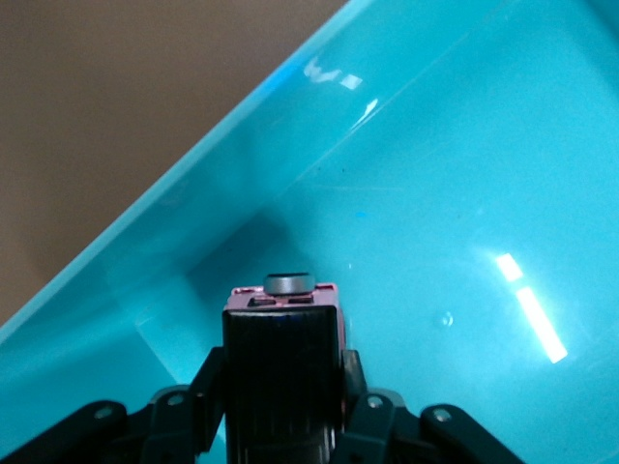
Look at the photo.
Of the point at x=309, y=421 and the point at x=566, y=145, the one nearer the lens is the point at x=309, y=421.
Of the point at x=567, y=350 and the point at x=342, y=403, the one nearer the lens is the point at x=342, y=403.
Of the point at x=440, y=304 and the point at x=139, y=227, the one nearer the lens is the point at x=139, y=227.
